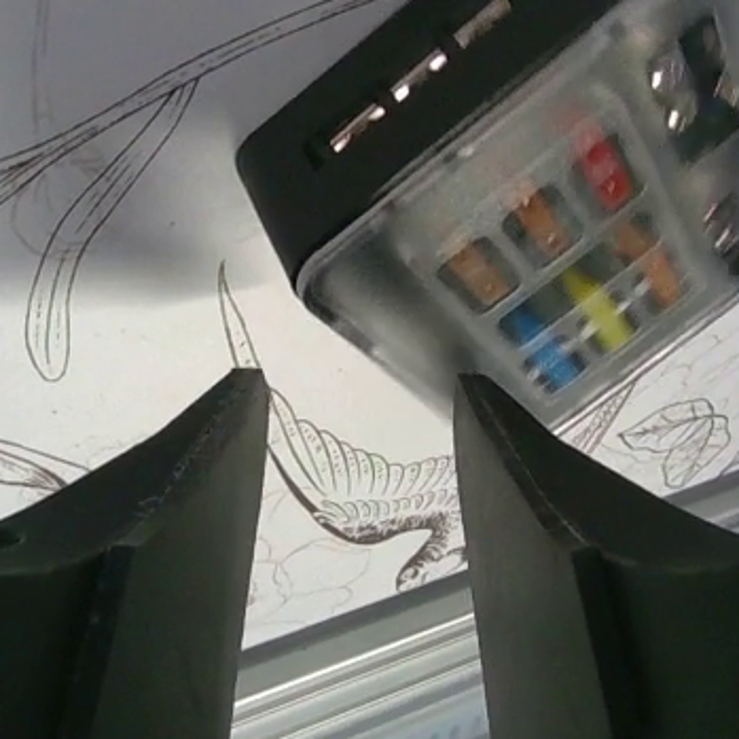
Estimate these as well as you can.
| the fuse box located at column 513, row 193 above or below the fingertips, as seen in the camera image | above |
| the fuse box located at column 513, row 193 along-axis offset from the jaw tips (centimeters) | 0.8 |
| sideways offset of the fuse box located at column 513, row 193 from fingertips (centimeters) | right: 2.8 |
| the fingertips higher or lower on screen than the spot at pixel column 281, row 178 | lower |
